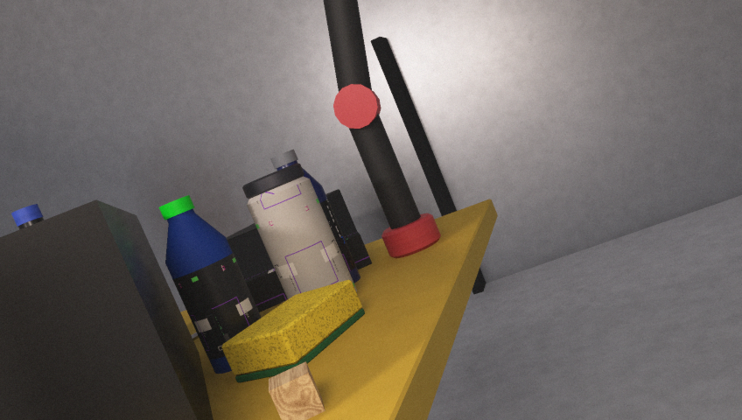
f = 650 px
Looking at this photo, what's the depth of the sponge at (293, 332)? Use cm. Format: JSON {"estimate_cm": 51.5}
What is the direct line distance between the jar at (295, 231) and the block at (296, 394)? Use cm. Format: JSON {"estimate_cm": 26.1}
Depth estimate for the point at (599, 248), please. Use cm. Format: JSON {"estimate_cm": 317.1}
